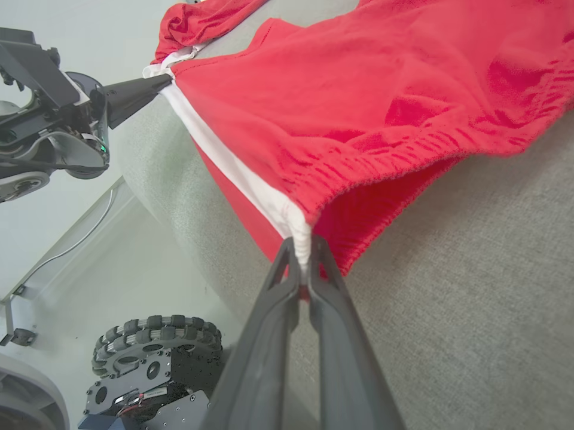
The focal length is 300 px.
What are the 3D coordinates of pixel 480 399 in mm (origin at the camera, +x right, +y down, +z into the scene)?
(72, 69, 96)

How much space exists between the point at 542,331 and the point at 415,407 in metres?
0.057

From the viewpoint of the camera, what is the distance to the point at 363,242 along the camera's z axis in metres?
0.141

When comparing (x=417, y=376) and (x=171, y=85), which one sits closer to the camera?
(x=417, y=376)

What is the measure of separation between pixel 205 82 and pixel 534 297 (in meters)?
0.306

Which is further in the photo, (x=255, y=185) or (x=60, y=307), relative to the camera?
(x=60, y=307)

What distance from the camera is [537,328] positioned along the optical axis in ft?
0.318

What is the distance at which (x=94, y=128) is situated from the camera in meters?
0.270

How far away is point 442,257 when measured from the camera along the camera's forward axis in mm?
129

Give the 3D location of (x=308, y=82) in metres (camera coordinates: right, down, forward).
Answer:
(0.018, -0.102, 0.234)

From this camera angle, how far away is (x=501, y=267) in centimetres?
11.4

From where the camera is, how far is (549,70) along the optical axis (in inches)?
5.38

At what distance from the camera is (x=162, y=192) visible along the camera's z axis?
1.056 ft

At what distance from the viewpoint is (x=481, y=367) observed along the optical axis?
0.101 m

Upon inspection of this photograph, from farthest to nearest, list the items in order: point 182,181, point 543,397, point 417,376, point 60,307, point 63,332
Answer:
point 60,307, point 63,332, point 182,181, point 417,376, point 543,397

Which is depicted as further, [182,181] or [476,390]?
[182,181]

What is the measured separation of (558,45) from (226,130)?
197mm

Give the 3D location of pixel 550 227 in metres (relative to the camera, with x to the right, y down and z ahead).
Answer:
(0.111, 0.005, 0.111)

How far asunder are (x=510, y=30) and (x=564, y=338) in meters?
0.176

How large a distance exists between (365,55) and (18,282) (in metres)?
1.414

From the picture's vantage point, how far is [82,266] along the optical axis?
1172 mm

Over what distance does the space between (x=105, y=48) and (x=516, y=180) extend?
1.189 m

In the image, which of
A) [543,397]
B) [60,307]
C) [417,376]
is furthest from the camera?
[60,307]
